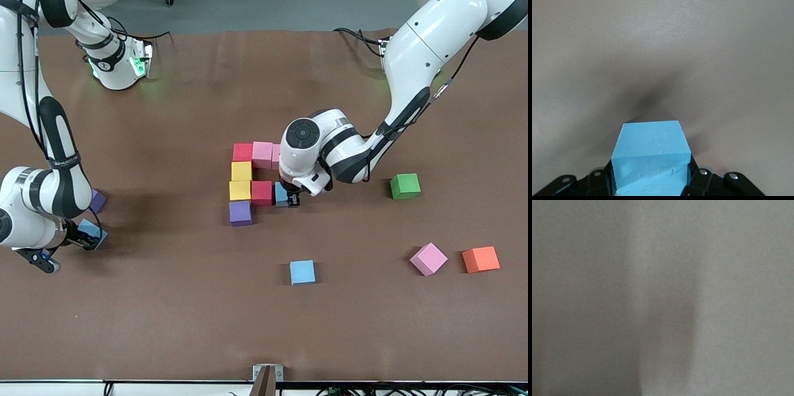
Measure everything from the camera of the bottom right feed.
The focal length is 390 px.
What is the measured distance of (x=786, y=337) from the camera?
19.1 centimetres

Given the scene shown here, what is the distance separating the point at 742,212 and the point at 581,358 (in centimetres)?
9.8

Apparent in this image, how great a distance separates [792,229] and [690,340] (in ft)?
0.218

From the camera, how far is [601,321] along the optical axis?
17.9cm

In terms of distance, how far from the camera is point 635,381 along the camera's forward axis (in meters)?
0.184

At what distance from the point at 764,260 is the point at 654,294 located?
5.1 centimetres

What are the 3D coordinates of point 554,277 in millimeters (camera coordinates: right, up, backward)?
(-49, 9, -175)

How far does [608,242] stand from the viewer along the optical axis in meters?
0.177

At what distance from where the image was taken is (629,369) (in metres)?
0.183

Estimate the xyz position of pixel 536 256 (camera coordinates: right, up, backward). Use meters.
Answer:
(-0.057, 0.019, -0.173)

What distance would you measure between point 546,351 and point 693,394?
7.3 cm

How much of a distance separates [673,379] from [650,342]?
2.1cm

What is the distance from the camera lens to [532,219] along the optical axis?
0.562ft

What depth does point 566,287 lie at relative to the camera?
176mm

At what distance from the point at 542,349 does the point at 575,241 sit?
5.2cm

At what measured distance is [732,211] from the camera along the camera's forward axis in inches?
7.20

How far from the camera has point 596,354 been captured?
180mm

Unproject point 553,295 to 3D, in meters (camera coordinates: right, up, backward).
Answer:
(-0.050, 0.001, -0.175)
